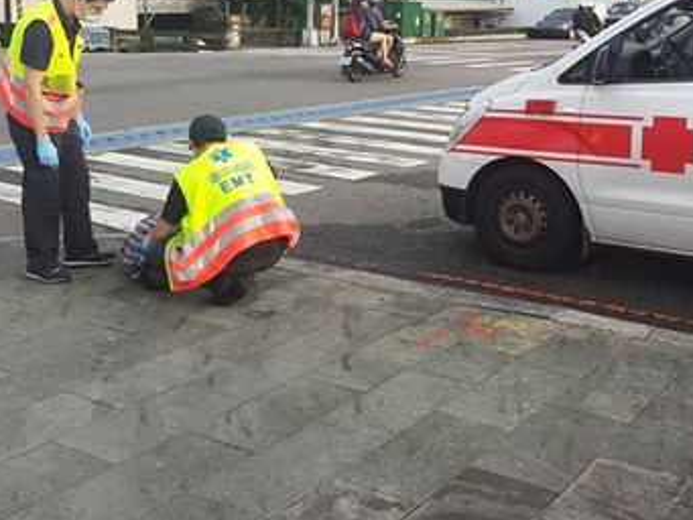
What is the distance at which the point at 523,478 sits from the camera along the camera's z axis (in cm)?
376

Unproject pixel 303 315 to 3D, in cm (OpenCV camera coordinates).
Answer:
(-24, 32, 565)

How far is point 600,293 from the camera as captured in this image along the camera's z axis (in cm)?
604

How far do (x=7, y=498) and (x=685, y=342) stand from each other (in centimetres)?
338

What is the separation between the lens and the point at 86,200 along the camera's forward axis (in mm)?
6435

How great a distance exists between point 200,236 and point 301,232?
2267 mm

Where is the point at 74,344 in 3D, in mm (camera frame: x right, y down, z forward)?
(-1407, 432, 5213)

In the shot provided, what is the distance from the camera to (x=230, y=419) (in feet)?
14.2

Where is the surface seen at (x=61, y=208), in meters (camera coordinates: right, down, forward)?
(-1.83, -0.34, 6.42)

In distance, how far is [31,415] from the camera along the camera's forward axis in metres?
4.37

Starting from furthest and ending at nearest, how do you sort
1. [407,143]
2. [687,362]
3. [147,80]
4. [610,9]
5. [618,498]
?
[610,9], [147,80], [407,143], [687,362], [618,498]

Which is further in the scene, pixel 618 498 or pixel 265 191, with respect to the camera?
pixel 265 191

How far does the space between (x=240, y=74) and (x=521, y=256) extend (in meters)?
15.9

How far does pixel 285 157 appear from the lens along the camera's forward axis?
11.1 metres

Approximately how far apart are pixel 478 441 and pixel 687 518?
3.02 feet

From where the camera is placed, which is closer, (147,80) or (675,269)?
(675,269)

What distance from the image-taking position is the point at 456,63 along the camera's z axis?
2599 cm

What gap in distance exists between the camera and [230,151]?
219 inches

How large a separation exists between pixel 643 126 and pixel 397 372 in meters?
2.14

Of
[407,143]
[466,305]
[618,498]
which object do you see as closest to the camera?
[618,498]

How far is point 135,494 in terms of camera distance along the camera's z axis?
370 cm

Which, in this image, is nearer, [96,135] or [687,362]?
[687,362]

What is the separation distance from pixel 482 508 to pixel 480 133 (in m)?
3.35
